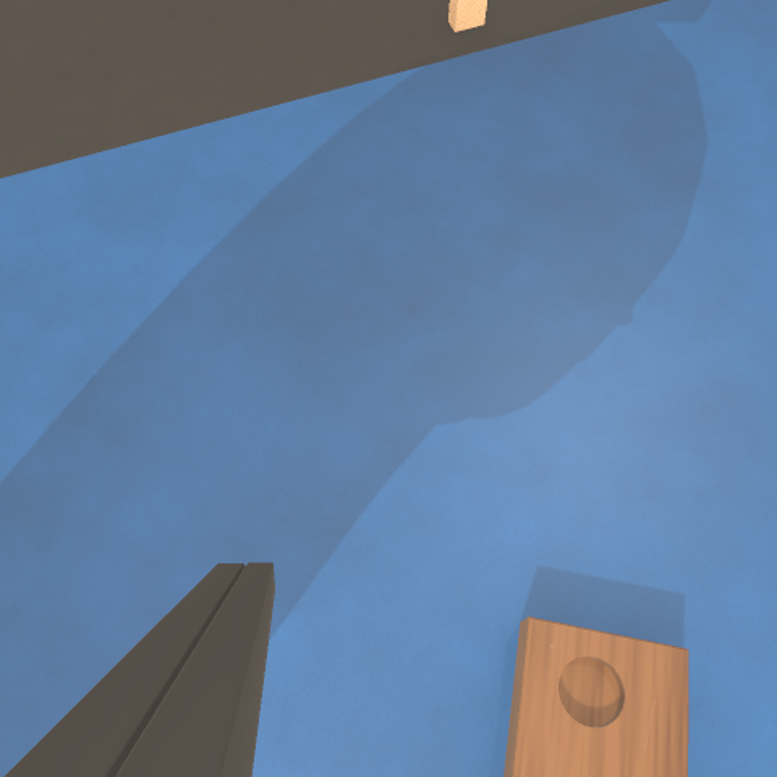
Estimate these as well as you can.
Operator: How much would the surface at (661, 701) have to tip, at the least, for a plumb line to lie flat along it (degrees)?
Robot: 90 degrees
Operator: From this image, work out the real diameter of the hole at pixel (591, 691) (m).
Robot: 0.02 metres
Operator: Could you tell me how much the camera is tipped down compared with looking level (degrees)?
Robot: 65 degrees
